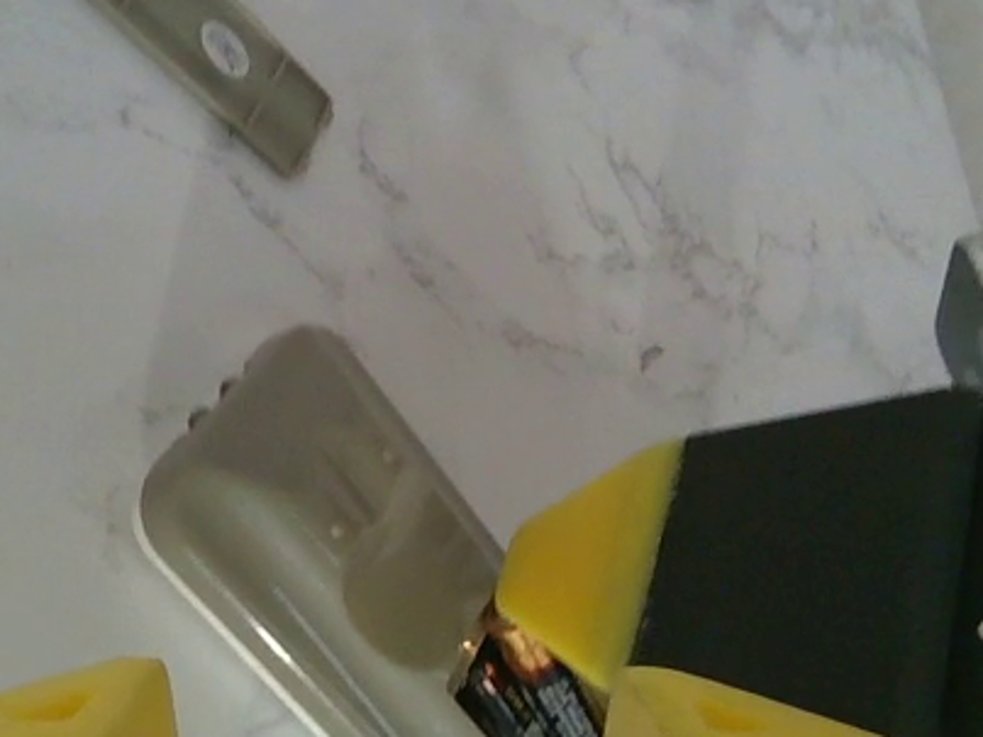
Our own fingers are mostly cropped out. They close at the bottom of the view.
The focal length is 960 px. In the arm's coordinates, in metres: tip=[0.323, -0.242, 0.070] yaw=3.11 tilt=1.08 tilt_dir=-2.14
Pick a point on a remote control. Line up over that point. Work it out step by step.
Remote control: at (315, 494)
Spot straight below the gripper: (105, 720)
Error right in the image ≈ 0.018 m
Error up in the image ≈ 0.034 m
Image right, in the arm's axes = (cos(yaw), sin(yaw)) = (cos(3.11), sin(3.11)) = (-1.000, 0.032)
Image up, in the arm's axes = (-sin(yaw), cos(yaw)) = (-0.032, -1.000)
Move = error right × image right + error up × image up = 0.018 × (-1.000, 0.032) + 0.034 × (-0.032, -1.000) = (-0.019, -0.033) m
Target = tip + move = (0.323, -0.242) + (-0.019, -0.033) = (0.304, -0.275) m
Distance to move = √((-0.019)² + (-0.033)²) = 0.038 m
Lined up before moving (within 0.02 m)? 0.038 ≥ 0.02, so no
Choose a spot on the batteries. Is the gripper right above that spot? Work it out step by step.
Batteries: at (547, 726)
Spot straight below the gripper: (105, 720)
Error right in the image ≈ 0.073 m
Error up in the image ≈ 0.001 m
Image right, in the arm's axes = (cos(yaw), sin(yaw)) = (cos(3.11), sin(3.11)) = (-1.000, 0.032)
Image up, in the arm's axes = (-sin(yaw), cos(yaw)) = (-0.032, -1.000)
Move = error right × image right + error up × image up = 0.073 × (-1.000, 0.032) + 0.001 × (-0.032, -1.000) = (-0.073, 0.001) m
Target = tip + move = (0.323, -0.242) + (-0.073, 0.001) = (0.250, -0.241) m
Distance to move = √((-0.073)² + 0.001²) = 0.073 m
Lined up (within 0.02 m)? 0.073 ≥ 0.02, so no
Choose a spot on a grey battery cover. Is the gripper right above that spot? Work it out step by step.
Grey battery cover: at (193, 42)
Spot straight below the gripper: (105, 720)
Error right in the image ≈ 0.000 m
Error up in the image ≈ 0.117 m
Image right, in the arm's axes = (cos(yaw), sin(yaw)) = (cos(3.11), sin(3.11)) = (-1.000, 0.032)
Image up, in the arm's axes = (-sin(yaw), cos(yaw)) = (-0.032, -1.000)
Move = error right × image right + error up × image up = 0.000 × (-1.000, 0.032) + 0.117 × (-0.032, -1.000) = (-0.004, -0.117) m
Target = tip + move = (0.323, -0.242) + (-0.004, -0.117) = (0.319, -0.359) m
Distance to move = √((-0.004)² + (-0.117)²) = 0.117 m
Lined up (within 0.02 m)? 0.117 ≥ 0.02, so no
